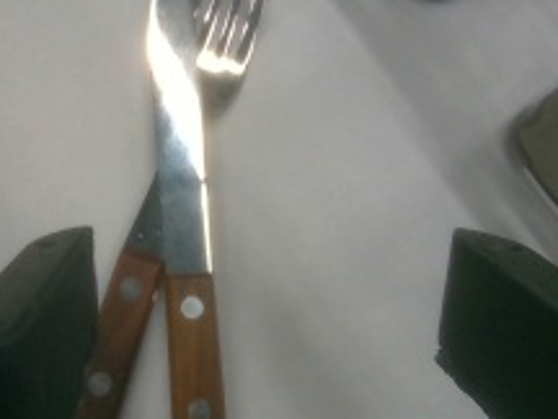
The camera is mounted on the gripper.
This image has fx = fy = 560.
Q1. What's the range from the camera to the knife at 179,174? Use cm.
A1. 16.2 centimetres or so.

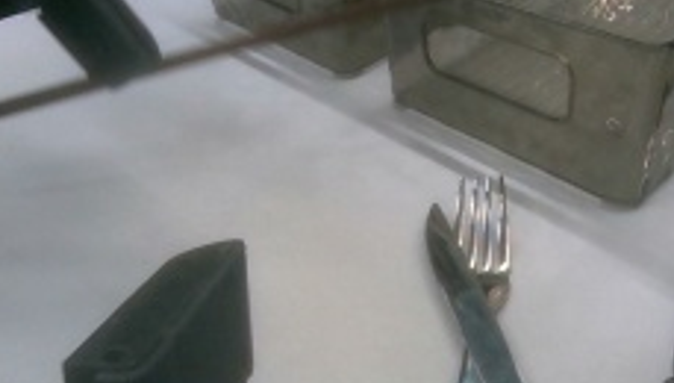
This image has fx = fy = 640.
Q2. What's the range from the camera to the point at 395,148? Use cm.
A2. 32.5 centimetres or so.

